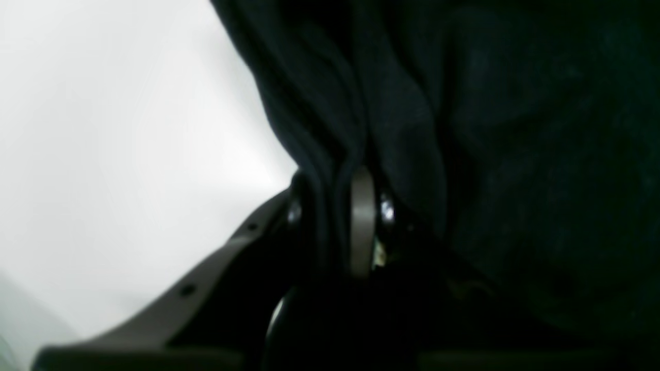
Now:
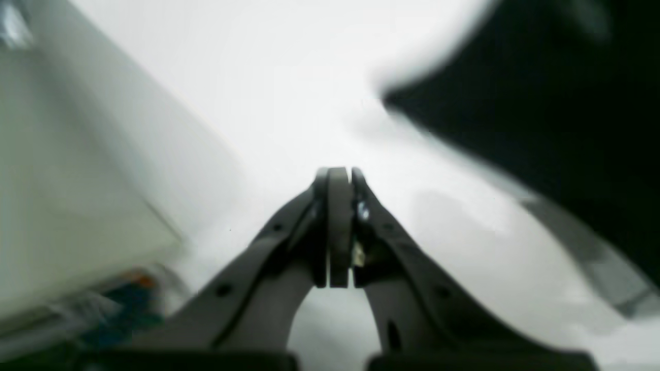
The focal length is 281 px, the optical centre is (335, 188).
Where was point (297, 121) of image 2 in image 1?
[129, 278]
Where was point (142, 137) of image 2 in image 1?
out of view
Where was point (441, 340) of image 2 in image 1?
on the gripper
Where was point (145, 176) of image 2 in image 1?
out of view
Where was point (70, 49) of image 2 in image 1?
out of view
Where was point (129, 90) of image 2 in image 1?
out of view
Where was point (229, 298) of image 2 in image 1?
on the gripper
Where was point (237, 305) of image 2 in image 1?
on the gripper
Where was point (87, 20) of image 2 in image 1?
out of view
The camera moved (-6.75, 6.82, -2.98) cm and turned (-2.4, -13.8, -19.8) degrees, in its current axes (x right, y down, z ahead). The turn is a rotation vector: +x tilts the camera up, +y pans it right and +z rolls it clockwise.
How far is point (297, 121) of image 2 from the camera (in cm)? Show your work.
Match in image 1: (129, 278)
Lens distortion: small
Without the rotation = (129, 278) rotated by (2.4, 13.8, 19.8) degrees = (206, 201)
Shift in x = 206 − 297 = -91 px
Pixels from centre = 206 − 335 = -129 px
Depth = (focal length × move right − pixels from centre × move ahead) / shift = (281 × (-6.75) − (-129) × (-2.98)) / (-91) = (-1896.75 − 384.42) / (-91) = -2281.17 / (-91) = 25.1 cm
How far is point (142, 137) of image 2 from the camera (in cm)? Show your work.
Match in image 1: out of view, so can't triangulate
Depth ≈ 41.2 cm
